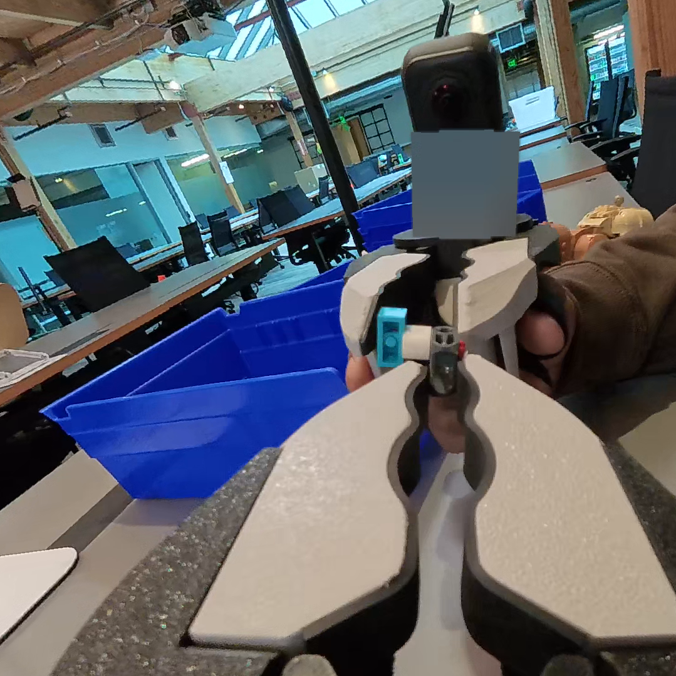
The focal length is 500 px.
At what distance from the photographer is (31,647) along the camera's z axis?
0.336m

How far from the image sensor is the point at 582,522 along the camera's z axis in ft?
0.229

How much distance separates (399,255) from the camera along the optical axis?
0.243m

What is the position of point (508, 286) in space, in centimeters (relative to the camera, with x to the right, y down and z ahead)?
(6.1, -1.8, 17.3)

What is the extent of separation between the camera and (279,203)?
17.121ft

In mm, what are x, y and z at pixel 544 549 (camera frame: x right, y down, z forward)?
(31, 31, 67)

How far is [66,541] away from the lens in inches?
17.84

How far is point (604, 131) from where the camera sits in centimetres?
384.4

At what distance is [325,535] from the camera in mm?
76

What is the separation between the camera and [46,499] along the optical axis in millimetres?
559

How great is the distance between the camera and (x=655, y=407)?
293mm
